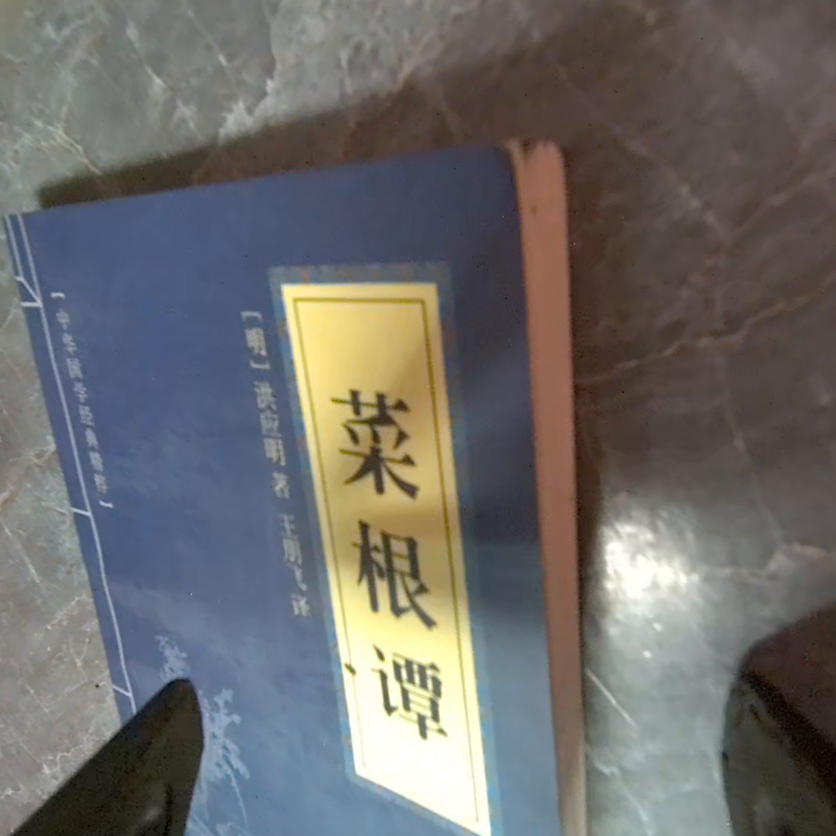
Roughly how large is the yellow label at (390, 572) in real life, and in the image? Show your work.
True size ≈ 8.9 cm
Edge pixels: (358, 283), (416, 804)
Size in pixels = √((416 − 358)² + (804 − 283)²) = 524 px
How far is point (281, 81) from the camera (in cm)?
10.7
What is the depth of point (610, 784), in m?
0.11
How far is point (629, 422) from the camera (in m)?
0.09
